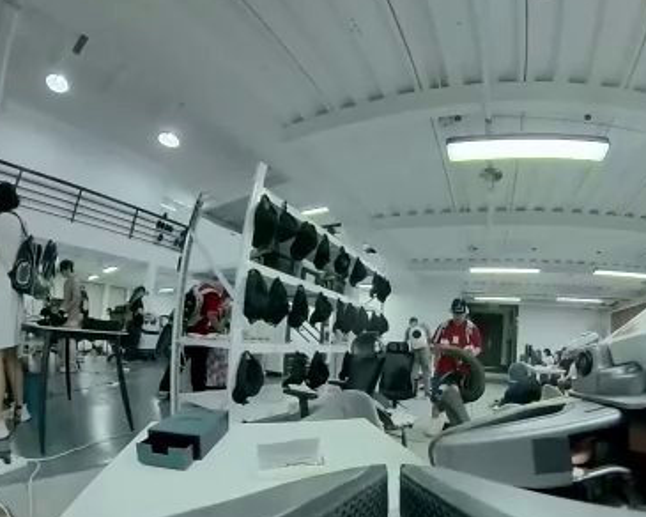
the surface at (484, 259) range from camera (feet) = 13.9
deeper object, the surface at (607, 128) vs the surface at (161, 494) = surface at (607, 128)
closer one (the surface at (179, 291), the surface at (337, 289)) = surface at (179, 291)
nearest to cam (the surface at (515, 105)|the surface at (310, 185)) = surface at (515, 105)
spatial distance the surface at (310, 185) to the surface at (161, 494) (feet) = 9.8
